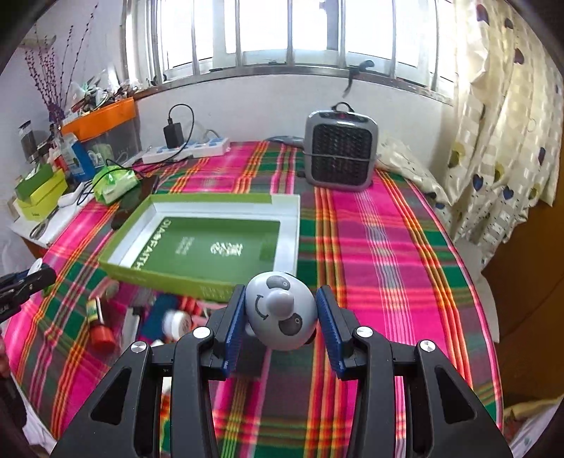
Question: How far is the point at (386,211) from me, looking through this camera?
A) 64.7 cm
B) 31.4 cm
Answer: B

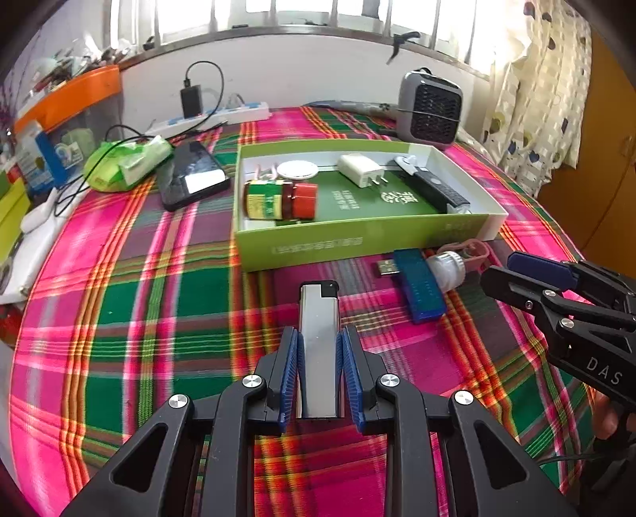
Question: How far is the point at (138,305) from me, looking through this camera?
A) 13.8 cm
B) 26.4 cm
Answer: A

